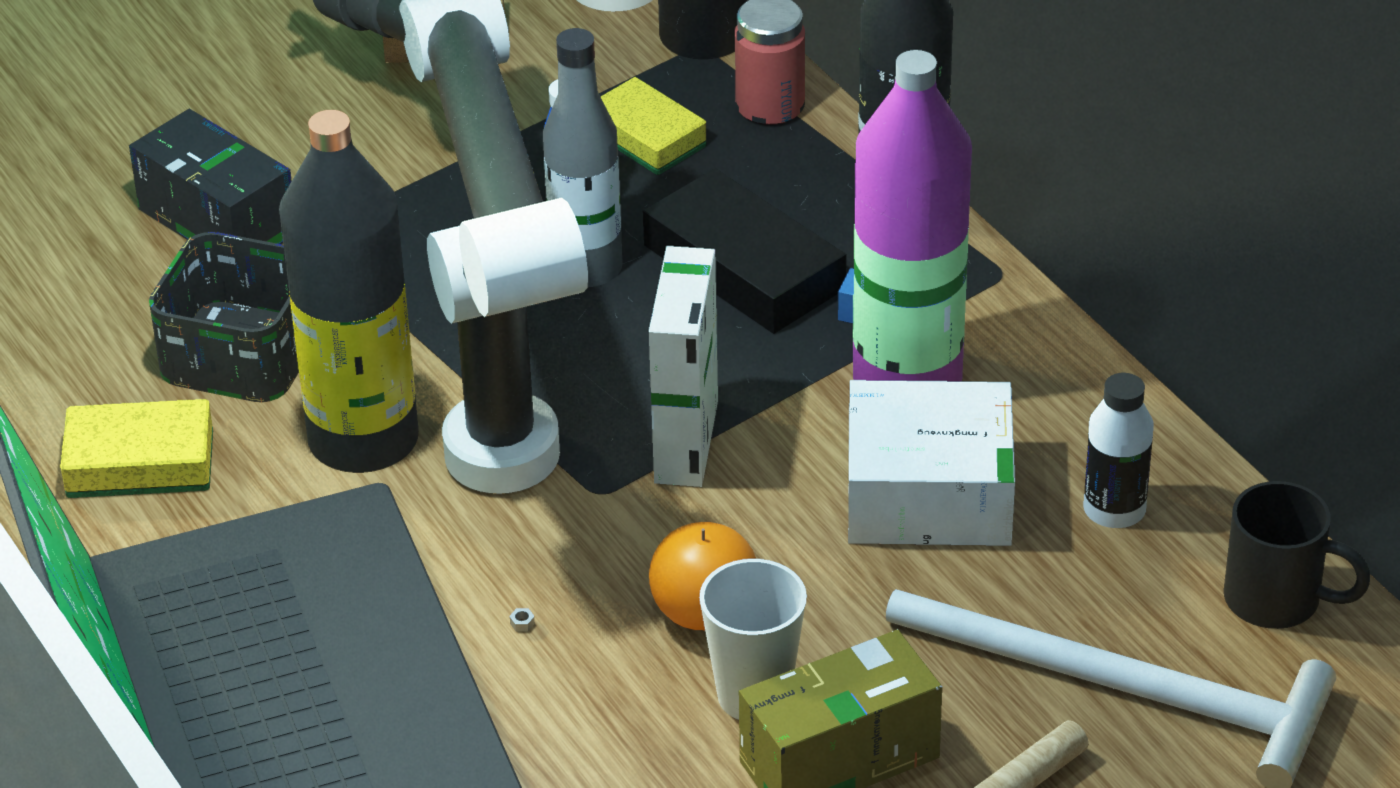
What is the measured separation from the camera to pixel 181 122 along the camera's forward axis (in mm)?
3027

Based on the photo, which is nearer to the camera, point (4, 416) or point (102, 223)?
point (4, 416)

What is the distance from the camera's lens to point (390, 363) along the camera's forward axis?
9.007 feet

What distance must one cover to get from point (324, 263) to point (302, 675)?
305 mm

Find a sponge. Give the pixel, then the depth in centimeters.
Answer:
(653,126), 307.8 centimeters

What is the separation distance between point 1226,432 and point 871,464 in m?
1.203

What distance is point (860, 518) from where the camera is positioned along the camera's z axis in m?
2.717

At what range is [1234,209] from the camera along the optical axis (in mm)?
4105

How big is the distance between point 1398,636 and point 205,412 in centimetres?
93.2

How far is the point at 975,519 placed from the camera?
2.713 metres

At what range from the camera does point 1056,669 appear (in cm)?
262.0

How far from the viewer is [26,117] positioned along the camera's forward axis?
3.153 m

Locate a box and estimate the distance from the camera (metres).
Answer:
[749, 249], 2.937 metres

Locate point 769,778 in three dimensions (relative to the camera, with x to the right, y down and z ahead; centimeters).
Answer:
(4.9, 27.0, 252.1)

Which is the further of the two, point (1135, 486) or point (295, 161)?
point (295, 161)

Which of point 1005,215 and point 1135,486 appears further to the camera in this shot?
point 1005,215

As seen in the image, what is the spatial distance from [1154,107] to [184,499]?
1.790 meters

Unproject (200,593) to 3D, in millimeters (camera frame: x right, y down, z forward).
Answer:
(-375, 150, 2689)

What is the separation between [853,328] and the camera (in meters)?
2.840
